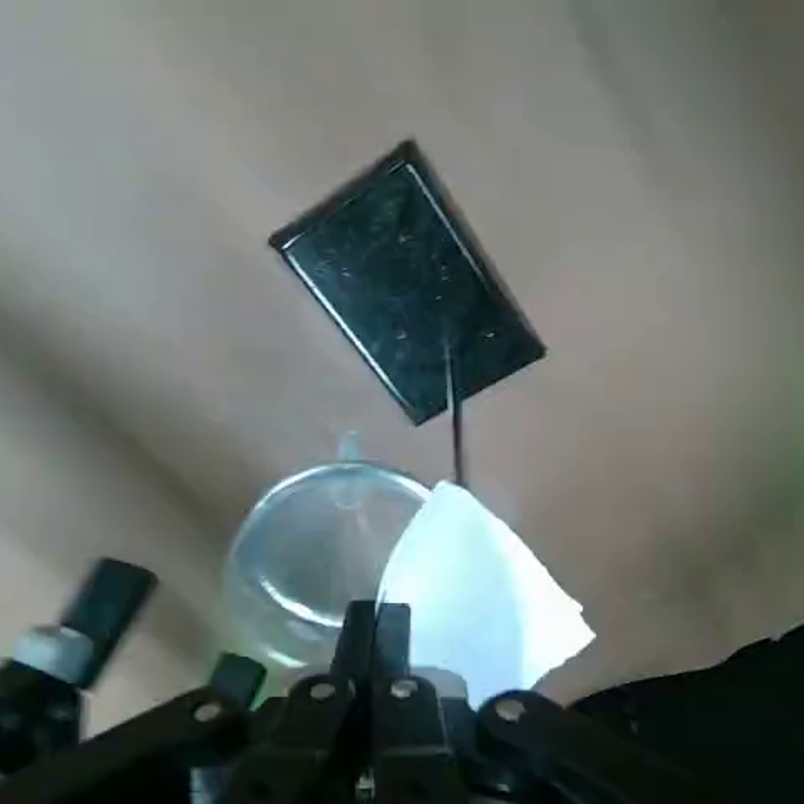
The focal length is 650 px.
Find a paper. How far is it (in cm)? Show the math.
Location: (494, 620)
Edge pixels: (404, 533), (536, 680)
Apparent span = sqrt((536 - 404)**2 + (680 - 533)**2) = 198 px
True span ~ 5.4 cm
Distance = focal length * true span / apparent span = 650 * 5.4 / 198 = 17.7 cm
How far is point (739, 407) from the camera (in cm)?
59.3
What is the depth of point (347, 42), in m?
0.438
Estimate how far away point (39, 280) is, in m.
0.523
